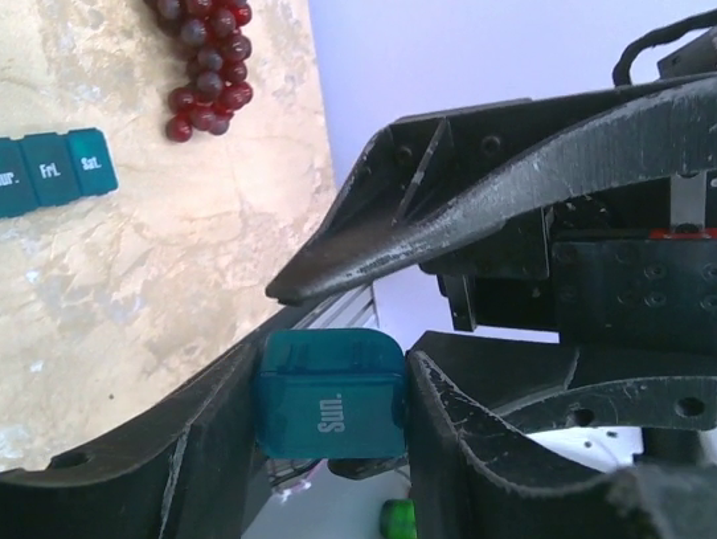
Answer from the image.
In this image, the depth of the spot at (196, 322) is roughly forty-four centimetres.
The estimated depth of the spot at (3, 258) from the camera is twenty-nine centimetres.
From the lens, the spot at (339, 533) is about sixty-six centimetres away.
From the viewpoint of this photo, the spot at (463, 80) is sixty-five centimetres away.
